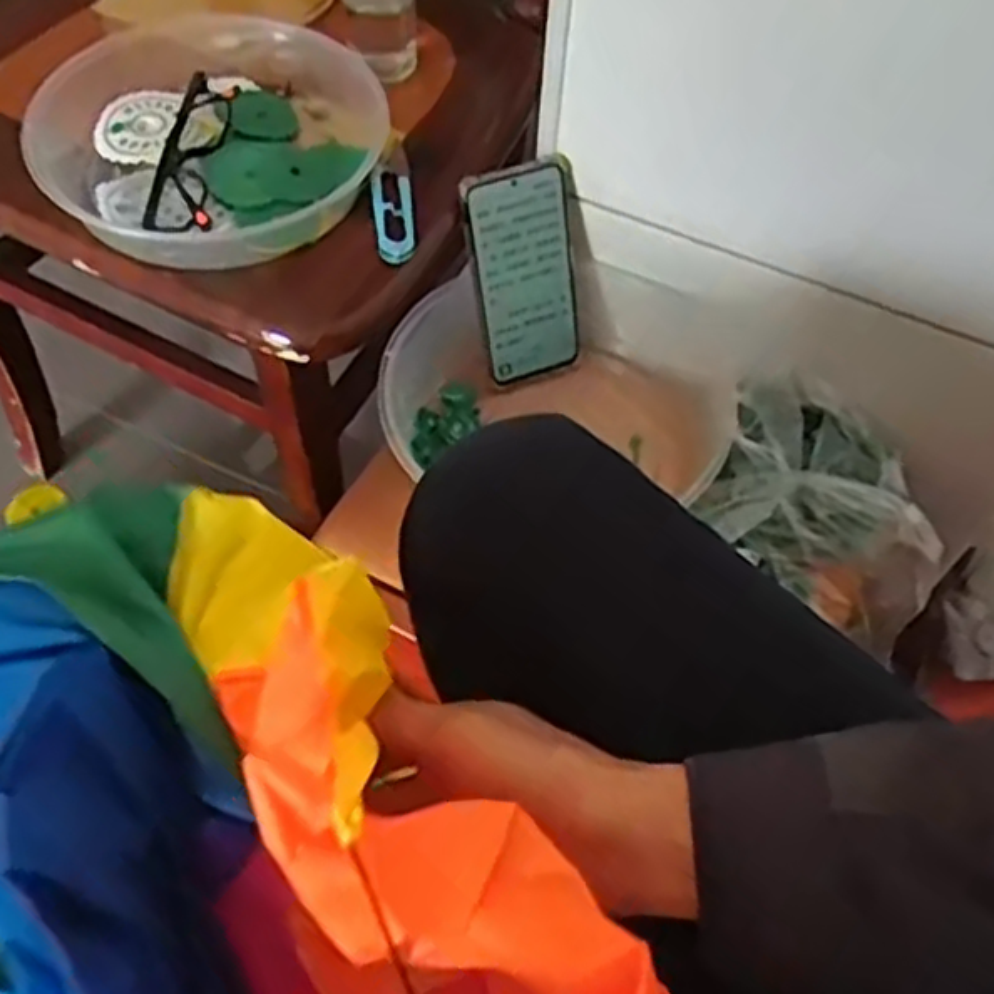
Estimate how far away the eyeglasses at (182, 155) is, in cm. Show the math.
Edges: (203, 72), (172, 233)
Real span across the view ≈ 10.7 cm
Span in the image = sqrt((203 - 172)^2 + (233 - 72)^2) = 164 px
Focal length ≈ 980 px
Depth = focal length * real span / span in the image = 980 * 10.7 / 164 = 63.9 cm
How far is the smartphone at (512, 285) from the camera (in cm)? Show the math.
Edges: (511, 167), (543, 375)
Real span across the view ≈ 15.1 cm
Span in the image = sqrt((543 - 511)^2 + (375 - 167)^2) = 210 px
Depth = focal length * real span / span in the image = 980 * 15.1 / 210 = 70.5 cm
